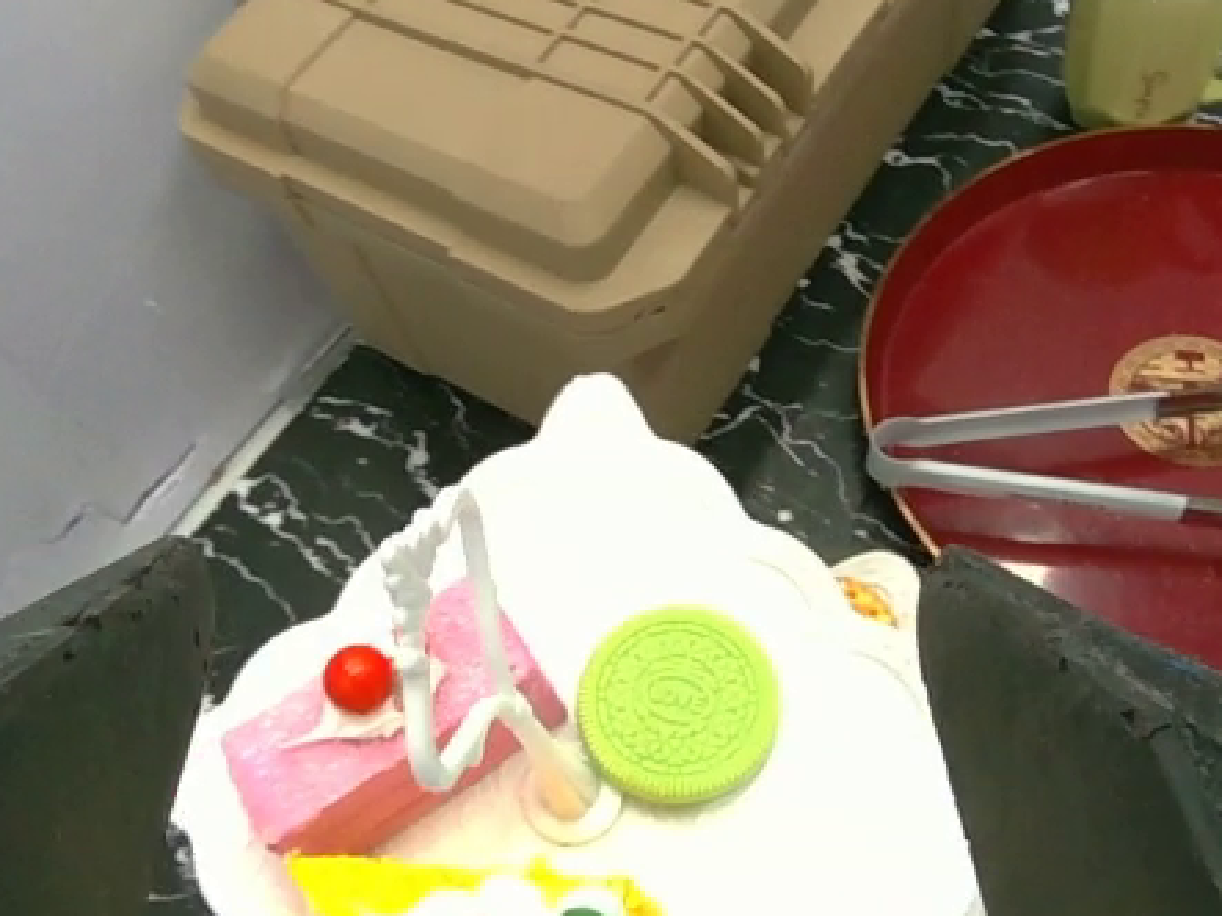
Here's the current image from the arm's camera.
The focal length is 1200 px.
- Interpolating halfway from the green round cookie toward the pink cake, is the new point to the left or right of where you started? Format: JSON
- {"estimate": "left"}
- On a centred gripper, which side is a bumper pad against the pink cake least needed, right or left? Format: JSON
- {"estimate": "right"}
